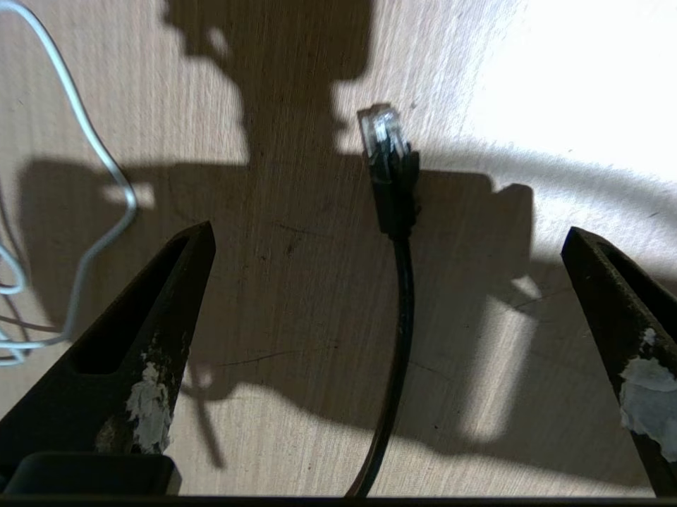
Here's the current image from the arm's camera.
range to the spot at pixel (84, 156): 18.8 centimetres
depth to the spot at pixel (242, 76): 16.1 centimetres
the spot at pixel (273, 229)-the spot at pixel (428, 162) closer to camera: the spot at pixel (428, 162)
